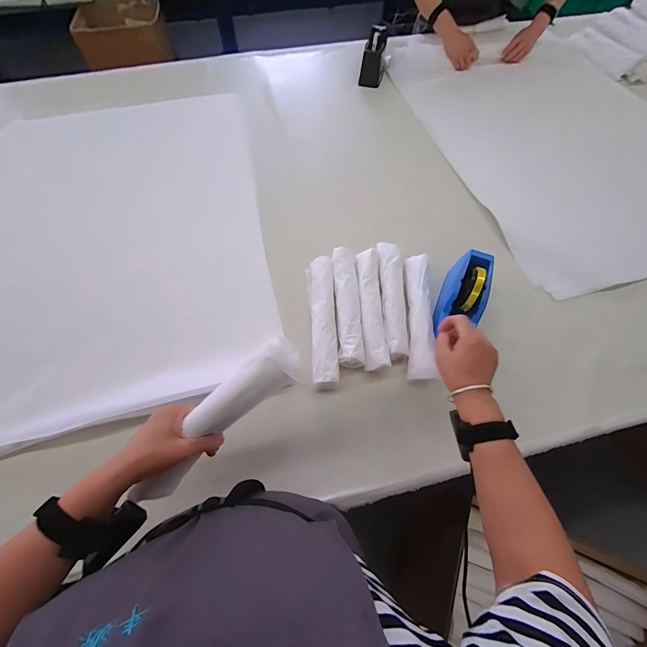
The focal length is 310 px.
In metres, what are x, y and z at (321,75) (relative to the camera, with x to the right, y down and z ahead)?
(-0.009, -0.870, 1.070)

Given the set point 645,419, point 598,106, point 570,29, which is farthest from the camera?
point 570,29

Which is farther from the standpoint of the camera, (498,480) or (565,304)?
(565,304)

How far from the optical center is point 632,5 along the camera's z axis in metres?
1.112

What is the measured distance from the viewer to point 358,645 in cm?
20.2

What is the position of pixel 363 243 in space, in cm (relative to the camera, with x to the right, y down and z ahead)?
(11.3, -22.6, 85.8)

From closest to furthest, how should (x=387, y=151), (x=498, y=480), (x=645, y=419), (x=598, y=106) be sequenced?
(x=498, y=480)
(x=645, y=419)
(x=387, y=151)
(x=598, y=106)

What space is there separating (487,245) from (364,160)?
0.423m

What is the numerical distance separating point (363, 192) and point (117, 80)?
0.952 m

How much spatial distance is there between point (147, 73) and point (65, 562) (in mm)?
1401

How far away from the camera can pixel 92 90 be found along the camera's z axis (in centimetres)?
101.9

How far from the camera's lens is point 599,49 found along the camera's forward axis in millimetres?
1103

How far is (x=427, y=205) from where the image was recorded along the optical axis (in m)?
0.854

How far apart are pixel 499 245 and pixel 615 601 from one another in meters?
1.173

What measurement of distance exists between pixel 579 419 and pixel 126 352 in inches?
36.97

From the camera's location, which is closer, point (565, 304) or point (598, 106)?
point (565, 304)

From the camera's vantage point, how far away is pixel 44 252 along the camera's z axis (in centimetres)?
76.9

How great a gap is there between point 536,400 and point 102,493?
739mm

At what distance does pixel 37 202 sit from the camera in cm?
75.8

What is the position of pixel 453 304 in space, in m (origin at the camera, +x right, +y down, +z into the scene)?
(0.255, -0.037, 0.599)

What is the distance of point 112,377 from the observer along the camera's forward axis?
662 millimetres

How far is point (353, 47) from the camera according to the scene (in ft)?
3.757

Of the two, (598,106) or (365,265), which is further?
(598,106)
